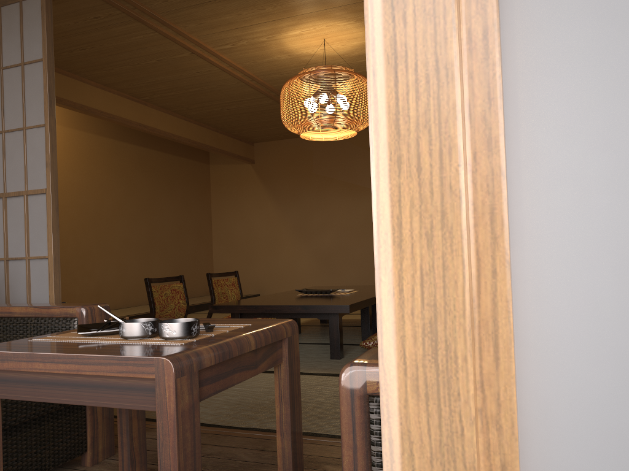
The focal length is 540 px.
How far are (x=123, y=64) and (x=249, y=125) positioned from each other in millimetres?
2640

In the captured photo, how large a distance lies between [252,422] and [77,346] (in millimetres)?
1247

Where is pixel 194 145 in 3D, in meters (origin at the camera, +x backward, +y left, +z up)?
(-7.10, 1.57, 1.32)

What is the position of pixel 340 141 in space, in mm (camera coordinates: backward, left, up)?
(-8162, -391, 1567)

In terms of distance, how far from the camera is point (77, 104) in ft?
17.2

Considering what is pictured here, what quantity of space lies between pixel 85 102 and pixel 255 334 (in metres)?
4.93

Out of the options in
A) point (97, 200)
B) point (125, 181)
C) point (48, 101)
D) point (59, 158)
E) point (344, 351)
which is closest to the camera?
point (48, 101)

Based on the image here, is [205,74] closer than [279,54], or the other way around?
[279,54]

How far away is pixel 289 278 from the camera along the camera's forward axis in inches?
333

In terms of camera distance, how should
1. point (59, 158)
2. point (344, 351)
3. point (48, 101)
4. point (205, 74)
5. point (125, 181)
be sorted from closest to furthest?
1. point (48, 101)
2. point (344, 351)
3. point (205, 74)
4. point (59, 158)
5. point (125, 181)

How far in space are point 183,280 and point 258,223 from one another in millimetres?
4138

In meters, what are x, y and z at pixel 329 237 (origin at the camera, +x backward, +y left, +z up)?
(-8.22, -0.23, 0.13)

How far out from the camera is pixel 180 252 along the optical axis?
8.12m

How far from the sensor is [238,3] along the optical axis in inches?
154

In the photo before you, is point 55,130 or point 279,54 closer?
point 55,130

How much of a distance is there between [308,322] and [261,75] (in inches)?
99.5

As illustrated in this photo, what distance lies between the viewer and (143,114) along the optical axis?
243 inches

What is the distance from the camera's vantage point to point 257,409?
238cm

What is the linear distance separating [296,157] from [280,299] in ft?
15.8

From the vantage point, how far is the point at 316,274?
8.30 meters

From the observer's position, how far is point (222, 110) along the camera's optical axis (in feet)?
21.9

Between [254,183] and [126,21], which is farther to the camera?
[254,183]

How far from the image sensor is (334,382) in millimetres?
2824
